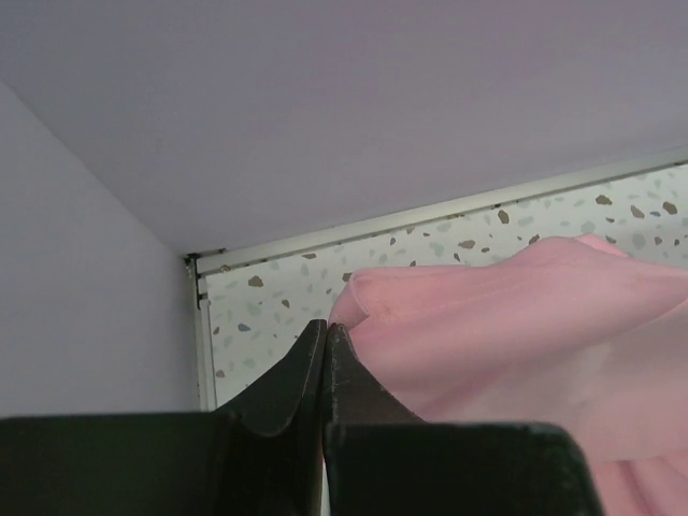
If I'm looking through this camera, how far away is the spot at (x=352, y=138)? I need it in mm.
422 mm.
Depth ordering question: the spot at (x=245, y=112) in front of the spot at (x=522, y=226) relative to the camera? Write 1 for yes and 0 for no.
1
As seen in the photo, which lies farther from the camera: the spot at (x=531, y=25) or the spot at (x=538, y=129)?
The spot at (x=538, y=129).
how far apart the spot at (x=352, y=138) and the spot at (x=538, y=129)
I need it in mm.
218 mm.
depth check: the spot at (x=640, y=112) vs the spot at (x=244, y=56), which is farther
The spot at (x=640, y=112).
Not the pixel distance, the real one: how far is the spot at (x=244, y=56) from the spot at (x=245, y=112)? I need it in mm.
54 mm.
